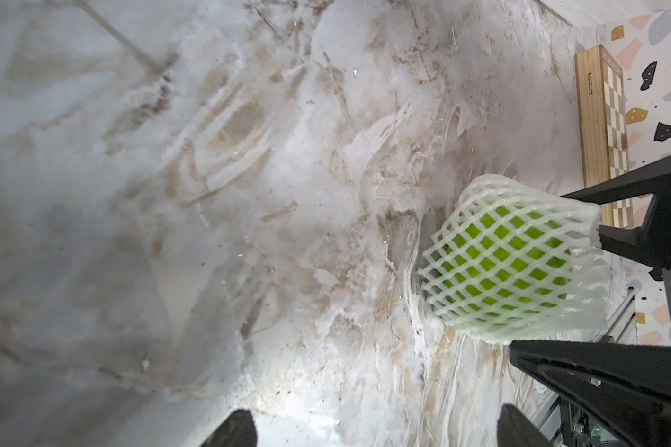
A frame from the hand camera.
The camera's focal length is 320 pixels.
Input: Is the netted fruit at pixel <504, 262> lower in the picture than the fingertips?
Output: No.
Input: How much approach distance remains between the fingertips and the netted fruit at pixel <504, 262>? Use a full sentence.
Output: The netted fruit at pixel <504, 262> lies ahead of the gripper tips, along the gripper axis, by 8.0 centimetres.
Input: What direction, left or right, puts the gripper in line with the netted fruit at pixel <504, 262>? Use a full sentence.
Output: The netted fruit at pixel <504, 262> is positioned to the gripper's right.
